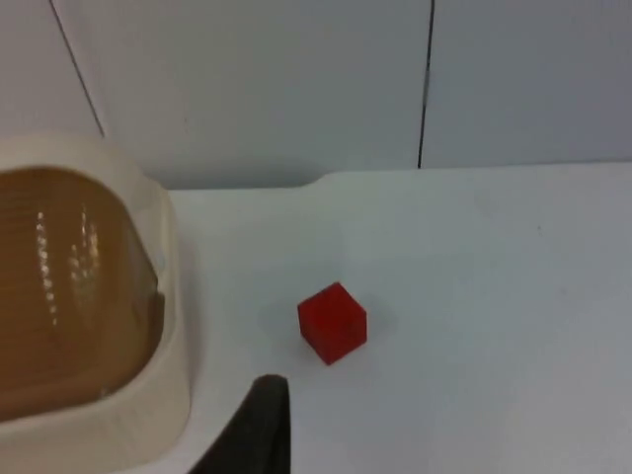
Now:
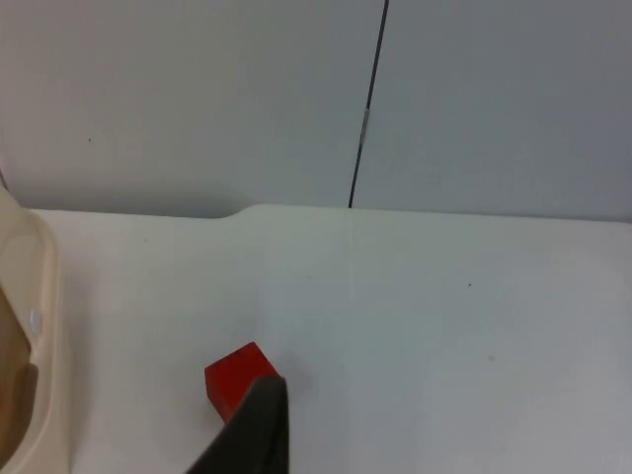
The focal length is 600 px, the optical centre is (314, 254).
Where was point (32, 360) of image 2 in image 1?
[159, 290]
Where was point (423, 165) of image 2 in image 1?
[485, 119]
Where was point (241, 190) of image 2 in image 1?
[317, 158]
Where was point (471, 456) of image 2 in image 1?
[544, 374]
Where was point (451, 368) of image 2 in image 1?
[523, 300]
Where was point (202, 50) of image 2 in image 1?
[277, 31]
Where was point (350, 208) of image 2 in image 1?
[419, 169]
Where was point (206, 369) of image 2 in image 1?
[299, 306]
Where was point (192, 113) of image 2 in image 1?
[270, 90]
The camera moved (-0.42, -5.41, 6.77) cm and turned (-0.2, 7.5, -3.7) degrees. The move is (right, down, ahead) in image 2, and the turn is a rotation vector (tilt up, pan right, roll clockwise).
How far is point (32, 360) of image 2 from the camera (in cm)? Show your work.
Match in image 1: (159, 290)
Lens distortion: small
With the camera's turn undone = (159, 290) rotated by (0.2, -7.5, 3.7) degrees = (70, 276)
Parallax in y = 276 − 360 = -84 px
Pixels from centre = 276 − 254 = 22 px
Depth = (focal length × move down − pixels from centre × move ahead) ÷ parallax = (600 × (-5.41) − 22 × 6.77) ÷ (-84) = (-3246 − 148.94) ÷ (-84) = -3394.94 ÷ (-84) = 40.4 cm
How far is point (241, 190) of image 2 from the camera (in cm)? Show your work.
Match in image 1: (317, 158)
Lens distortion: small
With the camera's turn undone = (317, 158) rotated by (0.2, -7.5, 3.7) degrees = (244, 153)
Parallax in y = 153 − 190 = -37 px
Pixels from centre = 153 − 254 = -101 px
Depth = (focal length × move down − pixels from centre × move ahead) ÷ parallax = (600 × (-5.41) − (-101) × 6.77) ÷ (-37) = (-3246 − (-683.77)) ÷ (-37) = -2562.23 ÷ (-37) = 69.2 cm
